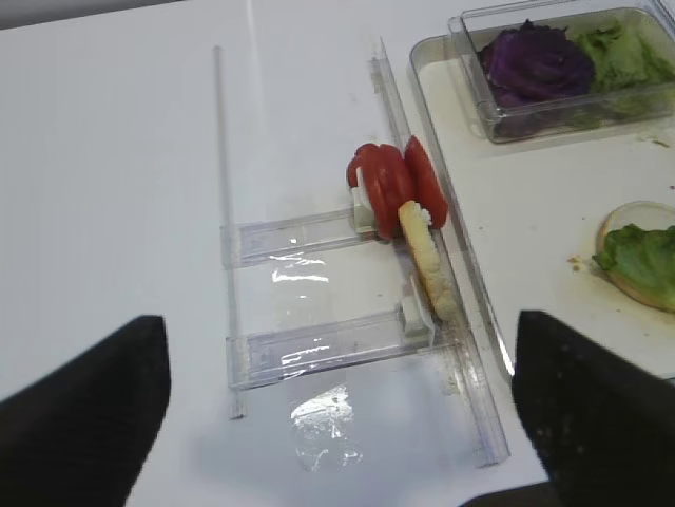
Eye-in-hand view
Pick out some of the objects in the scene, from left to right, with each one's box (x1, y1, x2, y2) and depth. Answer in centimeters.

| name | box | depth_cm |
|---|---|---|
| clear plastic container | [214, 40, 509, 466] | 41.9 |
| red tomato | [358, 145, 398, 240] | 39.3 |
| red tomato | [380, 145, 416, 215] | 39.3 |
| bread slice | [399, 201, 457, 321] | 35.1 |
| red tomato | [405, 136, 448, 228] | 39.0 |
| white plastic tray | [411, 36, 675, 377] | 44.0 |
| clear plastic container | [448, 0, 675, 144] | 51.2 |
| purple cabbage | [479, 20, 595, 108] | 46.7 |
| green lettuce | [574, 21, 675, 117] | 48.9 |
| green lettuce | [594, 224, 675, 312] | 38.3 |
| round bread slice | [596, 201, 675, 312] | 41.3 |

